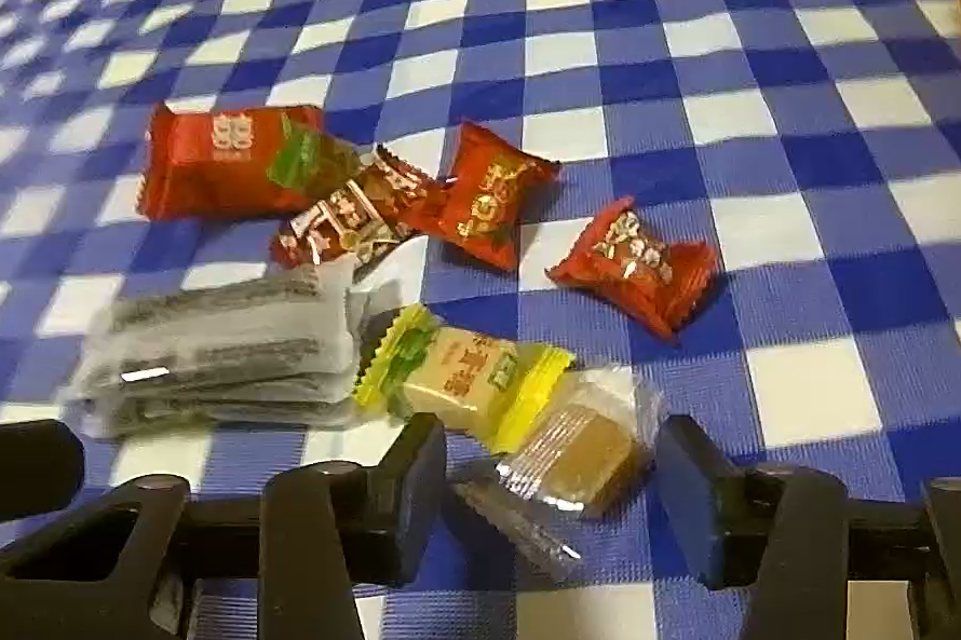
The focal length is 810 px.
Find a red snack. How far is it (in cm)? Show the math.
Position in the image: (655, 278)
Opposite edges: (582, 233), (698, 302)
Span in the image = √((698 − 582)² + (302 − 233)²) = 135 px
True span ≈ 3.6 cm
Depth = focal length × true span / span in the image = 810 × 3.6 / 135 = 21.6 cm
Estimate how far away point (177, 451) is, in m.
0.193
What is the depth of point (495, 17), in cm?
33.9
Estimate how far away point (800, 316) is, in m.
0.196
